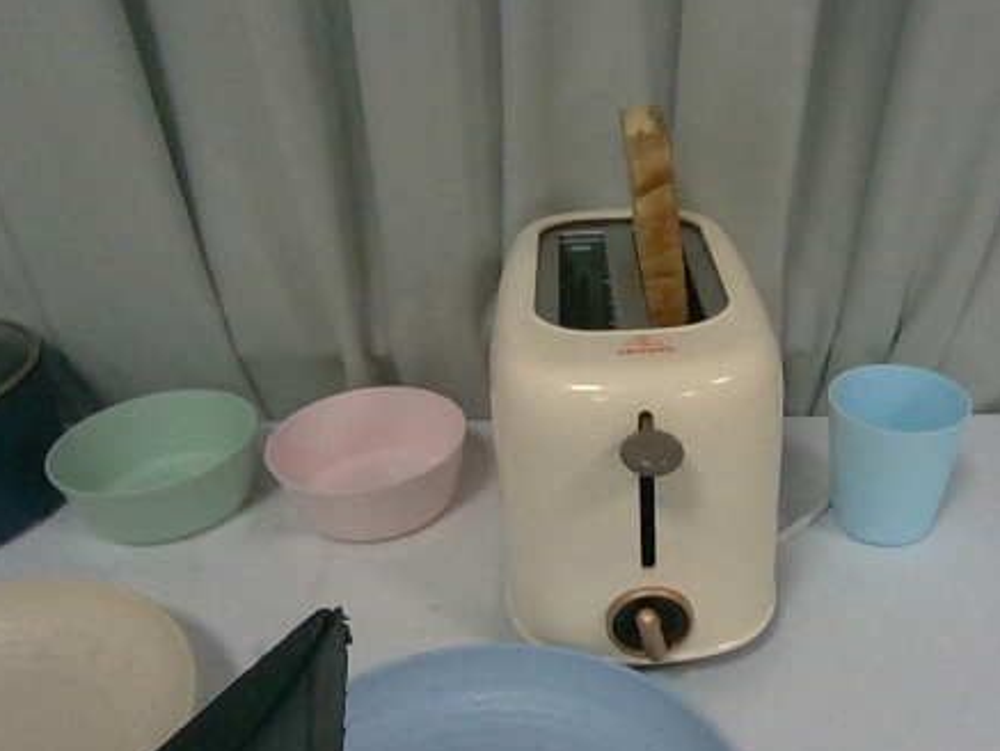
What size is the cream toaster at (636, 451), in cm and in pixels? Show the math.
True span ≈ 19.3 cm
Endpoints: (636, 264), (636, 662)
Apparent span = 662 − 264 = 398 px
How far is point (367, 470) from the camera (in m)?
0.58
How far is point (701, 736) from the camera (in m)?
0.37
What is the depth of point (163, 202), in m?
0.54
